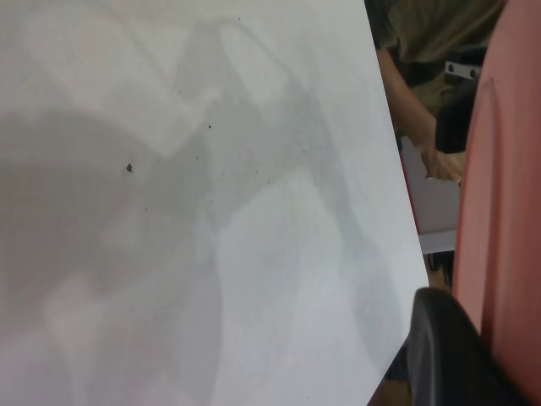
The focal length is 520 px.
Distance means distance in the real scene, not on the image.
Prompt: How far off is the point at (4, 78) from the point at (2, 121)? Answer in a sentence.
Response: The vector from the point at (2, 121) to the point at (4, 78) has a length of 1.1 centimeters.

Prompt: Checking: how far is the point at (4, 78) from my camera right now? Answer in a sentence.
Response: From the viewpoint of this photo, the point at (4, 78) is 13.0 centimeters away.

Prompt: Depth reading at the point at (2, 121)? Answer in a sentence.
Response: In this image, the depth of the point at (2, 121) is roughly 12.9 centimeters.

